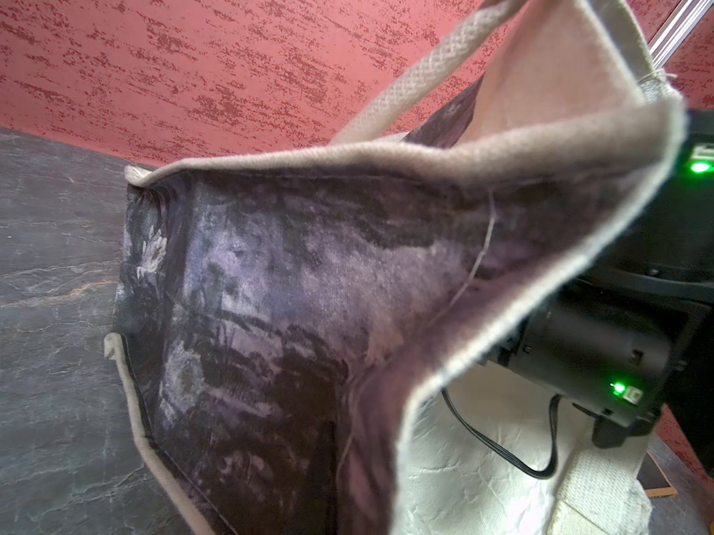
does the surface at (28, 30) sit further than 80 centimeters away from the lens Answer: No.
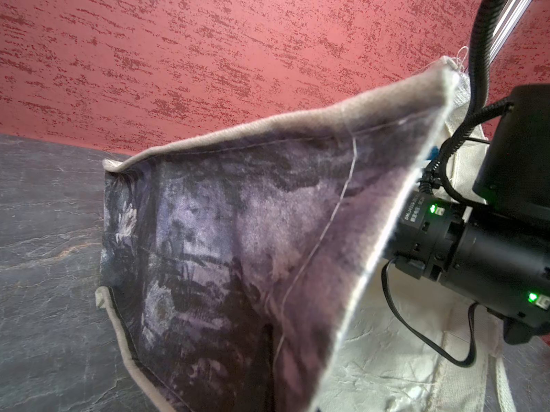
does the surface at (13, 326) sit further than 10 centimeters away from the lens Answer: Yes.
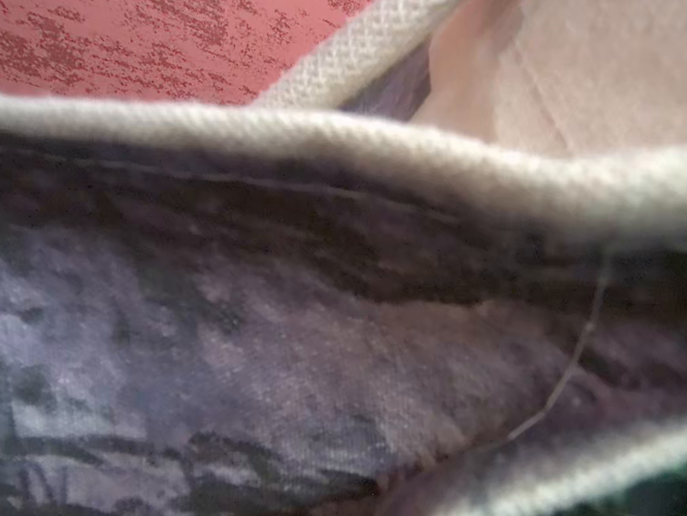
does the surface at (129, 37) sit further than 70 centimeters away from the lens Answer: No.
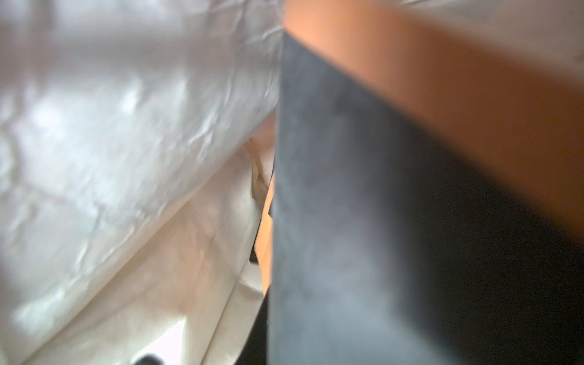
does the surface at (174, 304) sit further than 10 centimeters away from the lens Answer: Yes.
